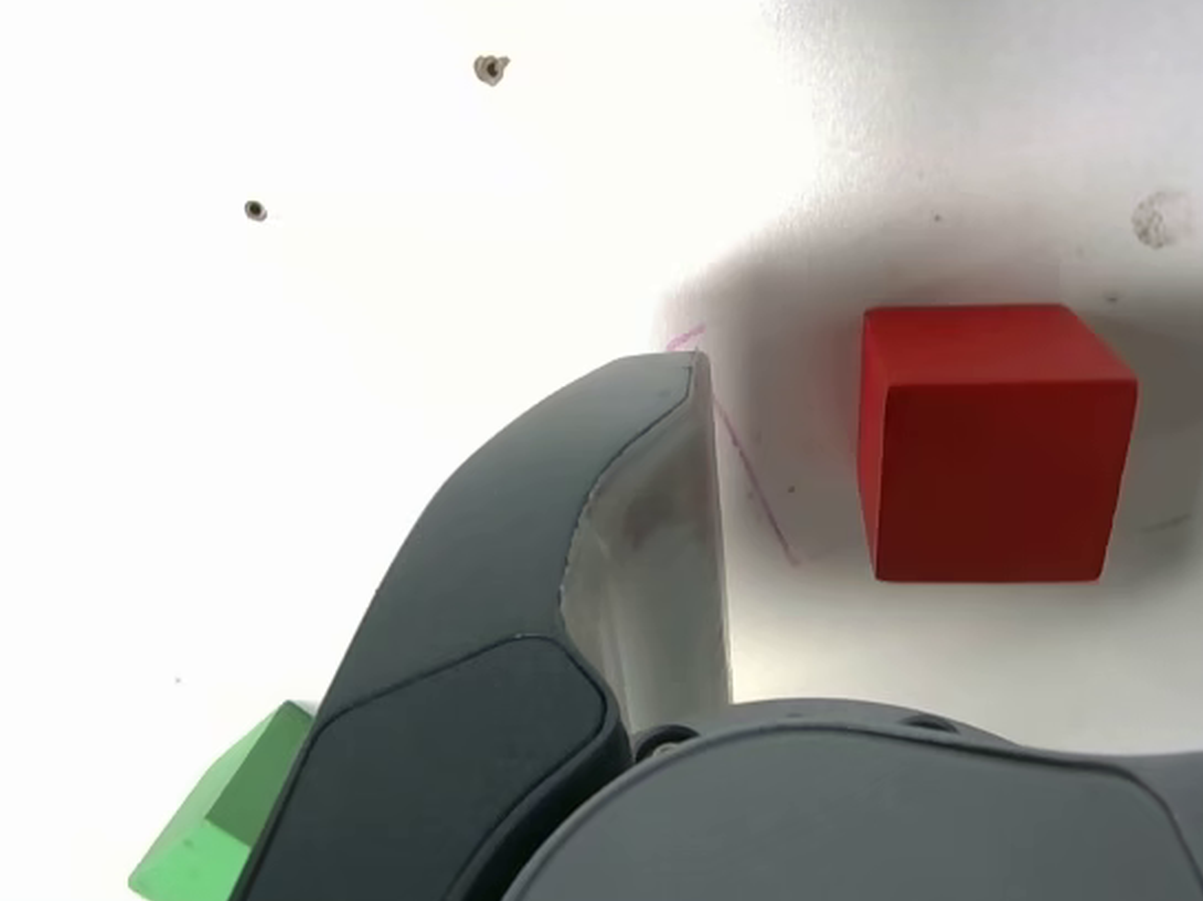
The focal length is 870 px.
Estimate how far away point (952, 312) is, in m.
0.168
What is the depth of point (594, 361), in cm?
18.3
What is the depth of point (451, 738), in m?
0.068
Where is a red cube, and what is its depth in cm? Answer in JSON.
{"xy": [996, 440], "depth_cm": 14.2}
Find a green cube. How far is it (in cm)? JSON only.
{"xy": [208, 849], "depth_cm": 20.5}
